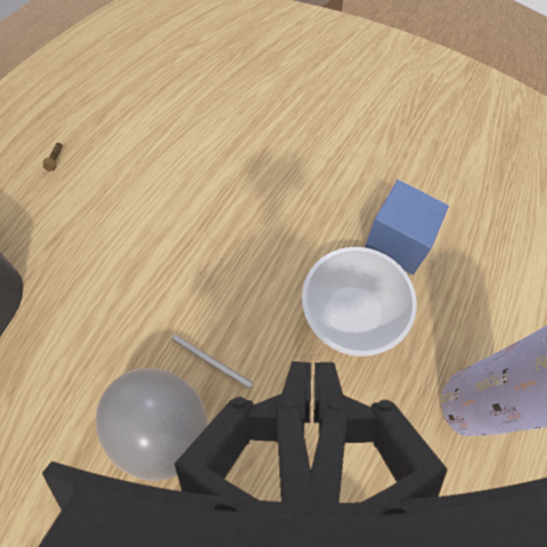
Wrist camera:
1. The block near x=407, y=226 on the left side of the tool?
No
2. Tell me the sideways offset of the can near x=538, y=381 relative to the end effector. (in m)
0.102 m to the right
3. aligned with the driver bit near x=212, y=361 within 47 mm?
No
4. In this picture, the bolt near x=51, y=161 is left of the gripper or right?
Left
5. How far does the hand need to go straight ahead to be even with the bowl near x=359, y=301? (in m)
0.139 m
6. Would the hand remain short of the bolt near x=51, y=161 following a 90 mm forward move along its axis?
Yes
